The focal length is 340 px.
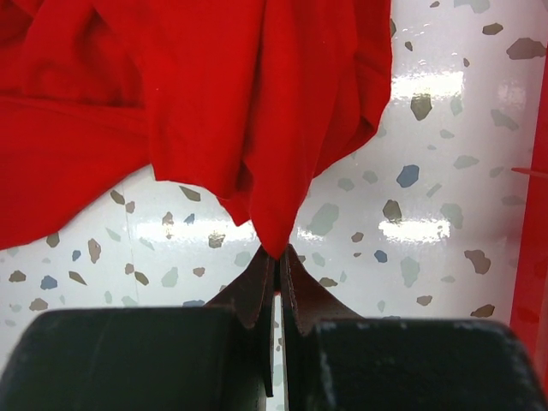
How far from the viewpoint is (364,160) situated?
218 millimetres

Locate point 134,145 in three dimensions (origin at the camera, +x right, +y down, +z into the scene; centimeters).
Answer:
(-10.1, -4.6, 23.2)

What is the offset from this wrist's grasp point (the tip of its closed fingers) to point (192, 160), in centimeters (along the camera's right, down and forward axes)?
(-5.6, -5.0, 6.7)

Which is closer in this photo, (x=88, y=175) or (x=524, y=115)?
(x=524, y=115)

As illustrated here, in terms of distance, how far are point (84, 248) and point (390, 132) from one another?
0.251m

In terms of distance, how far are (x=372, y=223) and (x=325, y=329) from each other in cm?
20.1

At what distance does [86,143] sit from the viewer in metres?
0.236

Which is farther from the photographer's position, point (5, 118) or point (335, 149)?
point (5, 118)

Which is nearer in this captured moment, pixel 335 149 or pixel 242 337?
pixel 242 337

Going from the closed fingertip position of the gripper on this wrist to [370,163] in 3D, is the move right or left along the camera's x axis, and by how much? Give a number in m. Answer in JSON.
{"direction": "right", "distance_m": 0.059}

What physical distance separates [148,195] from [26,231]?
110 mm

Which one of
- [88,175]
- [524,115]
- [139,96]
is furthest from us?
[88,175]

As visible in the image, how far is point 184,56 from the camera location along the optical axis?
0.196 m

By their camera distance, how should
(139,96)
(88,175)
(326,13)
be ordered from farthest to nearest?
(88,175), (139,96), (326,13)

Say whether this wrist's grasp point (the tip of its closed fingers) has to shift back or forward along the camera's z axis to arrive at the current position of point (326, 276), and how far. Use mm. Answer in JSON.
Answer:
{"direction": "forward", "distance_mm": 90}

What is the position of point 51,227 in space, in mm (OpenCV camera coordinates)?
(-184, 13, 268)

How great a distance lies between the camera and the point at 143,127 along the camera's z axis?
225mm

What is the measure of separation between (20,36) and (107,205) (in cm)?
12.9

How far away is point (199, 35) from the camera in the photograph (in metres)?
0.184

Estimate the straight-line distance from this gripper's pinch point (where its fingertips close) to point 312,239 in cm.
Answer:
8.9

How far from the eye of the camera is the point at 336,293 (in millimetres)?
240

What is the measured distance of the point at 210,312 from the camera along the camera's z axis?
34 mm

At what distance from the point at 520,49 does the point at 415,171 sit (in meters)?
0.088

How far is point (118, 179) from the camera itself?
24.7 centimetres

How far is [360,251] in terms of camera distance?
23.1 centimetres

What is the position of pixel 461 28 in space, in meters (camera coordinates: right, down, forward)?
(0.105, -0.106, 0.193)

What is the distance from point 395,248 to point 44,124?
26.0 centimetres
